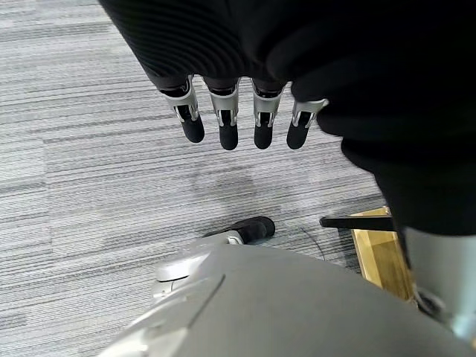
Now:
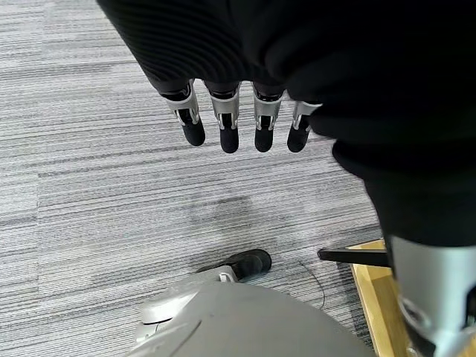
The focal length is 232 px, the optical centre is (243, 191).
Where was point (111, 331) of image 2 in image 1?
[124, 289]
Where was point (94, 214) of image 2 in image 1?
[102, 180]
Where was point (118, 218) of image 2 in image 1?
[125, 184]
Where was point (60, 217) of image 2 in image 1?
[69, 183]
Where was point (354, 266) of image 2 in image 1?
[355, 233]
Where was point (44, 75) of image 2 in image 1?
[41, 36]
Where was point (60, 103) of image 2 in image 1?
[59, 66]
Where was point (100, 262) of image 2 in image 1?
[111, 226]
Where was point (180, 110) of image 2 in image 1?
on the gripper
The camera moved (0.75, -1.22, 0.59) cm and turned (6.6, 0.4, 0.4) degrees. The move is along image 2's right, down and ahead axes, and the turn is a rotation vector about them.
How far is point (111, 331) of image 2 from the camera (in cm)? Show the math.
Match in image 1: (124, 289)
Lens distortion: small
With the camera's turn undone = (124, 289) rotated by (-6.6, -0.4, -0.4) degrees = (116, 324)
Disparity in y = 324 - 331 = -7 px, too small to triangulate
Depth ≈ 50.7 cm
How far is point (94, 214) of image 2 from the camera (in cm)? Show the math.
Match in image 1: (102, 180)
Lens distortion: small
With the camera's turn undone = (102, 180) rotated by (-6.6, -0.4, -0.4) degrees = (100, 208)
Disparity in x = 100 - 94 = 6 px, too small to triangulate
Depth ≈ 55.8 cm
